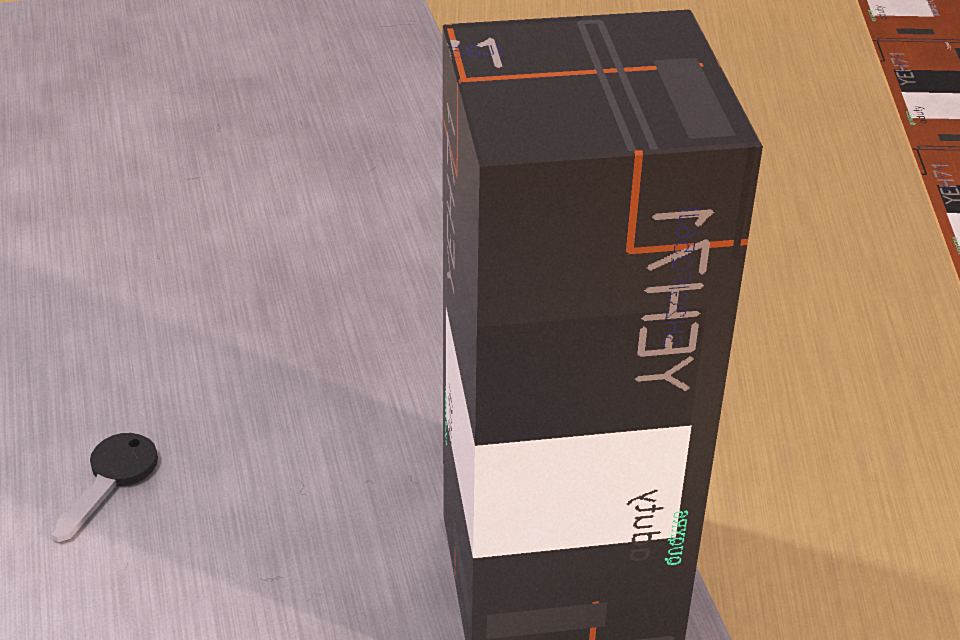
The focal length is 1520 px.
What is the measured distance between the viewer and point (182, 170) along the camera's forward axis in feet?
2.198

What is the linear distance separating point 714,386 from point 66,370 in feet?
0.898

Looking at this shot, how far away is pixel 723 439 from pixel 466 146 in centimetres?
22.0

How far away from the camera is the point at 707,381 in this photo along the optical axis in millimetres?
398

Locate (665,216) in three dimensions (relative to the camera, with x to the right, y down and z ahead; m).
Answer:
(0.044, -0.025, 0.361)

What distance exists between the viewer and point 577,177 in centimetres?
35.0

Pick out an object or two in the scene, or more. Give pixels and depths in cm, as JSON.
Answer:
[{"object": "key", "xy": [109, 473], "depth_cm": 52.2}]

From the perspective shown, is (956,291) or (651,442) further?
(956,291)

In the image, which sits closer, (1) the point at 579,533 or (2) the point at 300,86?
(1) the point at 579,533

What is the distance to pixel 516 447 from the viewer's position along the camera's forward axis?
0.403 meters

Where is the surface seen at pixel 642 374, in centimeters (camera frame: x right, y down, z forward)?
(4.2, 1.4, 39.3)

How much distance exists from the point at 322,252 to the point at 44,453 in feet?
0.484

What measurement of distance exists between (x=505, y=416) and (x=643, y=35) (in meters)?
0.104

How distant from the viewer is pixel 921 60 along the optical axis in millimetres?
2578

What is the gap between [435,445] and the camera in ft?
1.770

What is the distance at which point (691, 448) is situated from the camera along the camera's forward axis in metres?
0.413

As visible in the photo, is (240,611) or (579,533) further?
(240,611)

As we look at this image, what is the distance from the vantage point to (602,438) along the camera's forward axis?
40.6cm
